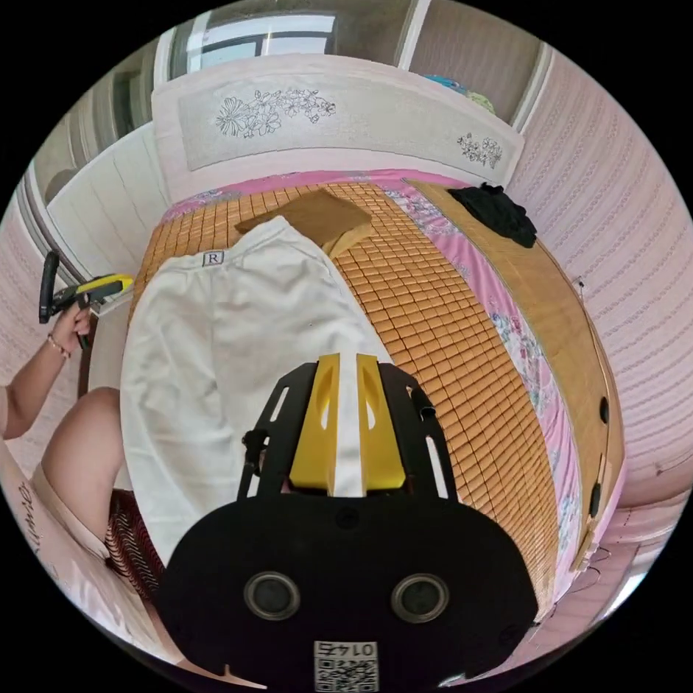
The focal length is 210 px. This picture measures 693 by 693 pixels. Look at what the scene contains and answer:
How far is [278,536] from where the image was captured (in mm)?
36

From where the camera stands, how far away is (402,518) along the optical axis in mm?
41

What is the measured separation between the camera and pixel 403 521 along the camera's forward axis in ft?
0.132

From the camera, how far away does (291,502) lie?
0.045m

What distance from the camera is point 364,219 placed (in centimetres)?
49.2

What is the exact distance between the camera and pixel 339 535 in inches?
1.49

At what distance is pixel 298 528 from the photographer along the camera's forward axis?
0.039 meters

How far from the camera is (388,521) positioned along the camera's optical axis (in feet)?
0.134

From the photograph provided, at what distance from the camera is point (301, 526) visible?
4.0cm

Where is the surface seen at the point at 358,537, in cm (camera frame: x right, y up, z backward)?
(0.3, -4.7, -3.7)
